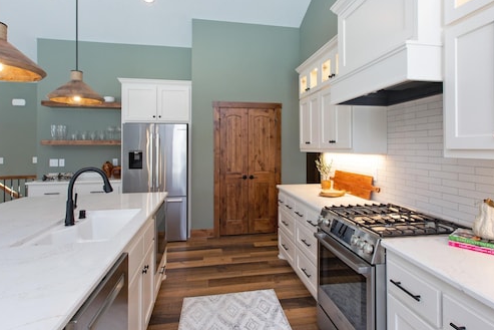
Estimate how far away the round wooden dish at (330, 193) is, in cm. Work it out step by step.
Edge pixels: (319, 193), (345, 193)
True size ≈ 26.5 cm
Size in pixels = 345 - 319 = 26 px
Focal length ≈ 290 px
Depth = focal length * true size / size in pixels = 290 * 26.5 / 26 = 295.6 cm
